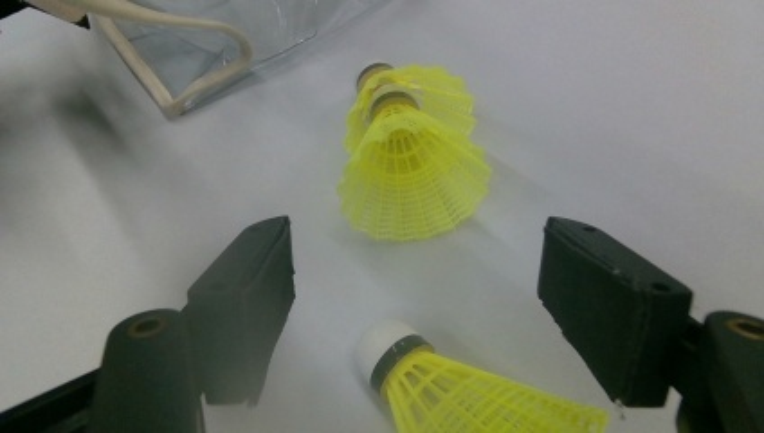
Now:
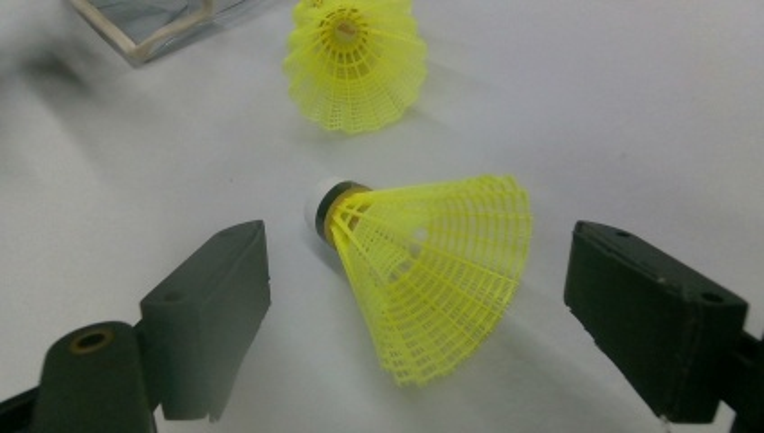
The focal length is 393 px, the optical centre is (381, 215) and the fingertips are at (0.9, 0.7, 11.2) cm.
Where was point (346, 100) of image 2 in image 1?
[396, 199]
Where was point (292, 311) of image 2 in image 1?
out of view
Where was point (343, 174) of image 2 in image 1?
[396, 300]
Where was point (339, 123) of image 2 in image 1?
[389, 230]
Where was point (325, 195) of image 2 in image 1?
[384, 354]
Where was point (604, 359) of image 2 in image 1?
out of view
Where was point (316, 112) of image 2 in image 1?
[365, 220]
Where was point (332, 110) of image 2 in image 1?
[381, 214]
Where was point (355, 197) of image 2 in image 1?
[423, 356]
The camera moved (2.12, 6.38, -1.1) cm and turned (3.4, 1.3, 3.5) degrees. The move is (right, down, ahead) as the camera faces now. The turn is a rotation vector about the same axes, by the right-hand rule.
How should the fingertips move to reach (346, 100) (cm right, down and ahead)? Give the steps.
In image 1: (396, 199)
Lens distortion: small
With the camera's turn undone = (396, 199) rotated by (-3.4, -1.3, -3.5) degrees = (387, 222)
Parallax in y = 222 - 100 = 122 px
Pixels from centre = 222 - 215 = 7 px
Depth = (focal length * move down - pixels from centre * move ahead) / parallax = (393 * 6.38 - 7 * (-1.1)) / 122 = (2507.34 - (-7.7)) / 122 = 2515.04 / 122 = 20.6 cm
Right of the camera = (x - centre x) * depth / focal length = (346 - 381) * 20.6 / 393 = -1.8 cm
Down from the camera = (y - centre y) * depth / focal length = (100 - 215) * 20.6 / 393 = -6.0 cm
From the fingertips = (right, down, depth) - fingertips = (-1.8, -6.0, 20.6) - (0.9, 0.7, 11.2) = (-2.7, -6.7, 9.4) cm
Would closing now pinch that exact spot? no
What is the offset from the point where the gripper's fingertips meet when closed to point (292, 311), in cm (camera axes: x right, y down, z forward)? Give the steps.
In image 1: out of view, so can't triangulate
Depth ≈ 14.9 cm
Right of the camera = (x - centre x) * depth / focal length = (292 - 381) * 14.9 / 393 = -3.4 cm
Down from the camera = (y - centre y) * depth / focal length = (311 - 215) * 14.9 / 393 = 3.6 cm
From the fingertips = (right, down, depth) - fingertips = (-3.4, 3.6, 14.9) - (0.9, 0.7, 11.2) = (-4.3, 2.9, 3.7) cm
Would closing now pinch that exact spot? no
